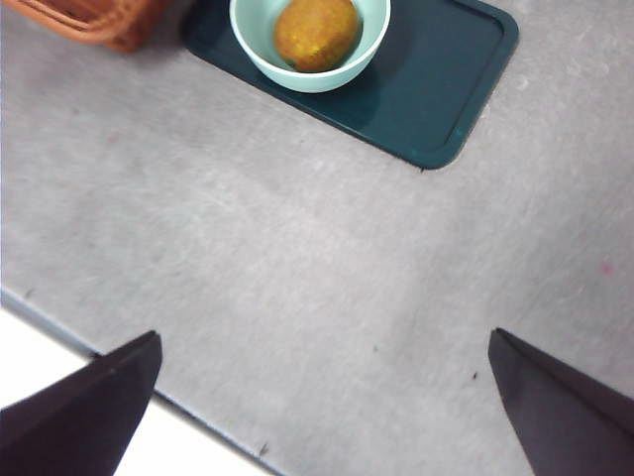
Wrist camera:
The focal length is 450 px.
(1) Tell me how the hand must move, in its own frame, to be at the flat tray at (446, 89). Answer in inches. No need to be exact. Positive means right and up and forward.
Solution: (4, 2, 12)
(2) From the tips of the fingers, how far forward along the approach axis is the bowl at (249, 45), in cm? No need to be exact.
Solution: 27
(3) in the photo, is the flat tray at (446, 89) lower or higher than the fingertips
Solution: Higher
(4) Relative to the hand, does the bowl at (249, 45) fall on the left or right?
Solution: left
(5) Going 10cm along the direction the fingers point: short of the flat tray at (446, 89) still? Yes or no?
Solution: Yes
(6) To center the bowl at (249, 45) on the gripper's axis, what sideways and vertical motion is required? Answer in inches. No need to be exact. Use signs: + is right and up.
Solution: (-2, 3)
